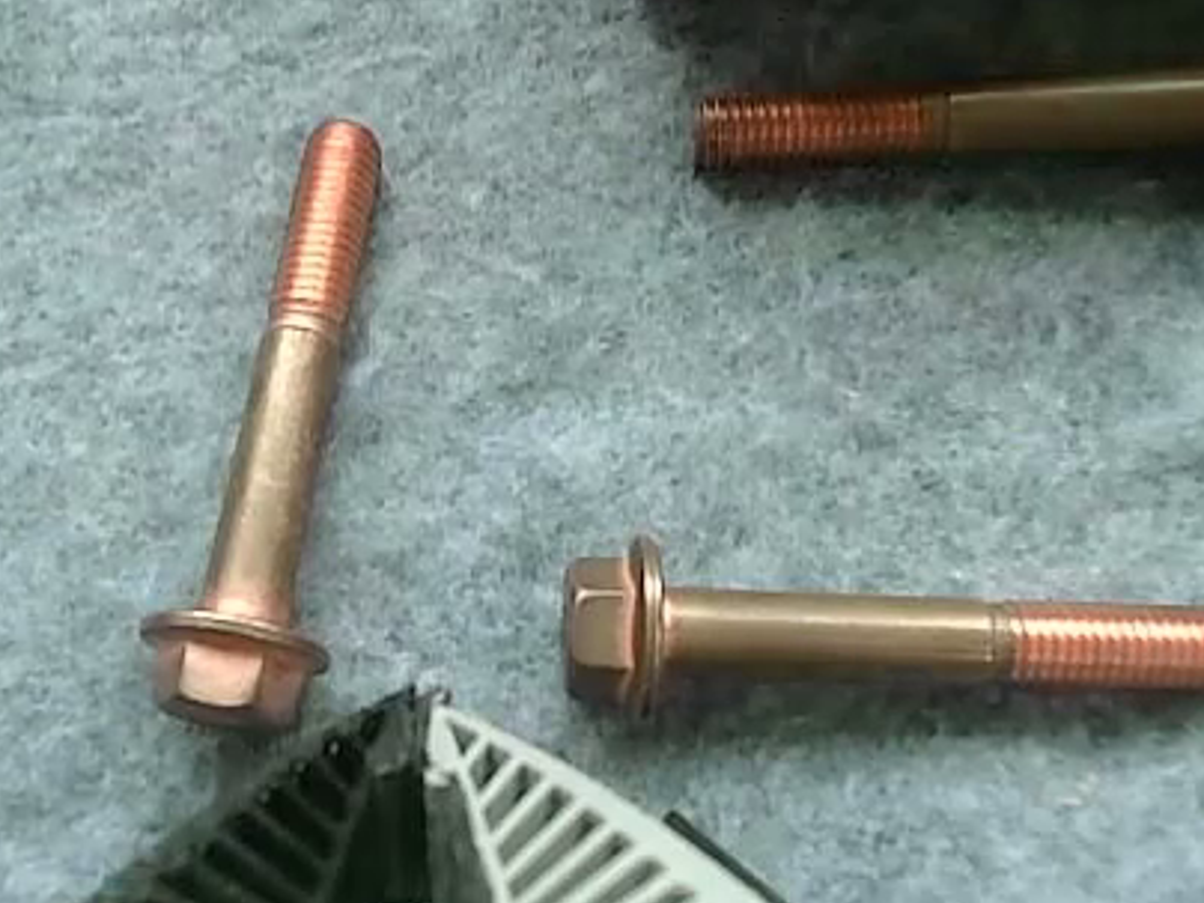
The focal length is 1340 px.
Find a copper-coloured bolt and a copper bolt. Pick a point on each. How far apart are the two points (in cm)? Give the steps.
Copper-coloured bolt: at (639, 633), depth ≈ 13.9 cm
Copper bolt: at (236, 663), depth ≈ 14.0 cm
Difference in the image plane ≈ 4.2 cm
Depth difference = 14.0 − 13.9 = 0.1 cm
Straight-line distance = √(difference in the image plane² + depth difference²) = √(4.2² + 0.1²) = 4.2 cm
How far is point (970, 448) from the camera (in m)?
0.158
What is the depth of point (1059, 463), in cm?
15.7
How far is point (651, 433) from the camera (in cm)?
16.0
